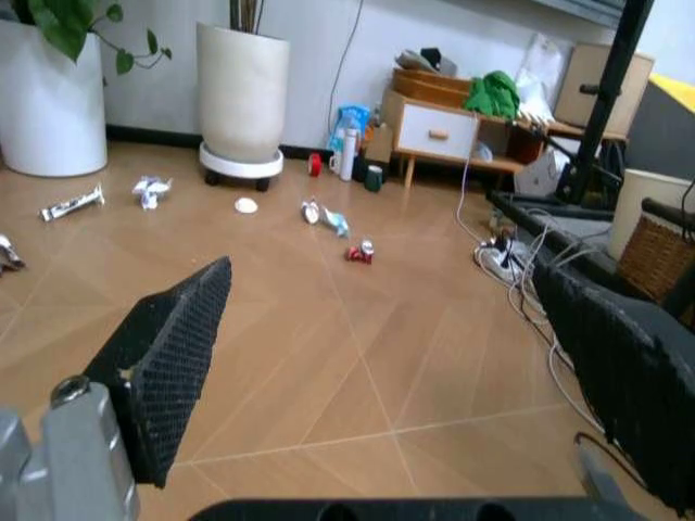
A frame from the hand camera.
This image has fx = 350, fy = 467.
Guess how far the surface at (667, 79) is from the lens. Report lengths in meters. No need to be exact.
=> It's roughly 2.5 m from the lens.
Guess how far the low cabinet seen at (437, 131) is from the lens. Report lengths in meters. No need to be exact.
=> It's roughly 2.0 m from the lens.
Guess how far the surface at (583, 422) is from the lens. Report lengths in meters. No need to be exact.
=> It's roughly 0.9 m from the lens.
